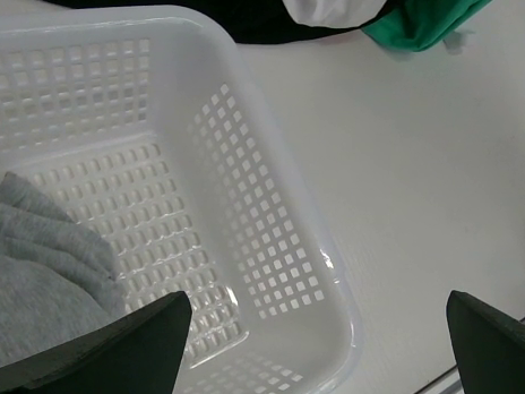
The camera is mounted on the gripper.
Input: Estimate how far the grey cloth at (x=39, y=287) sits to the left or right of the gripper tips.
Output: left: 0.156 meters
Input: Forward gap along the gripper's axis between gripper tips and the grey cloth at (x=39, y=287)?
Output: 0.058 meters
Input: what depth is the white basket at (x=129, y=111) at
Output: 0.328 meters
Input: On which side, left or right, of the fingers is the white basket at (x=129, y=111)?
Output: left
